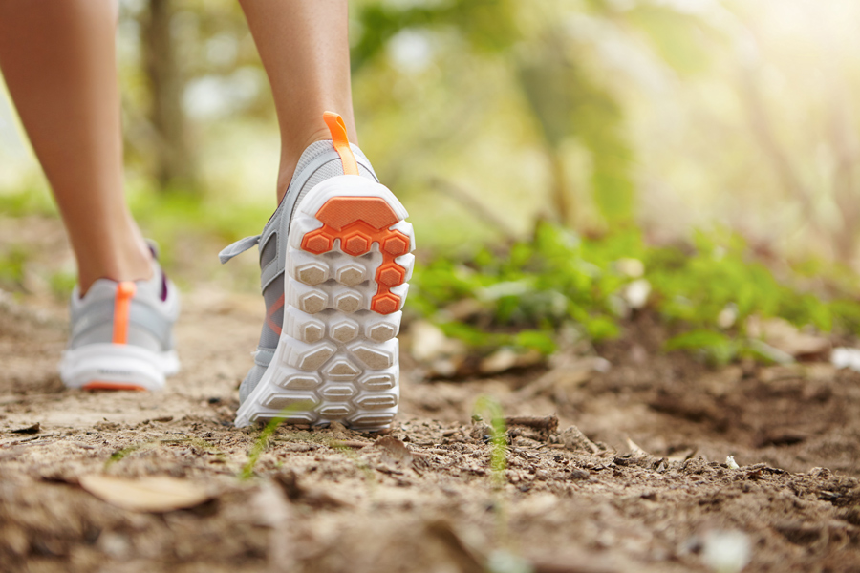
### What distance separates the gray running shoe located at (329, 295) from the camera?
A. 32.8 cm
B. 12.4 cm
C. 53.3 cm
D. 20.1 cm
C

### Camera distance of the small plant sprout located at (495, 435)?
A. 19.4 cm
B. 98.2 cm
C. 57.2 cm
D. 33.3 cm
C

### Which lies at the greater depth: pixel (288, 15) or pixel (116, 328)?
A. pixel (288, 15)
B. pixel (116, 328)
B

### Depth of pixel (77, 8) from the viewer?
A. 36.9 cm
B. 67.3 cm
B

### How far is pixel (303, 269) from where the picture was taken?
A. 32.4 cm
B. 52.2 cm
B

### Now find how far the small plant sprout located at (495, 435) is from the gray running shoe located at (329, 295).
A. 4.3 cm
B. 7.9 cm
C. 14.3 cm
C

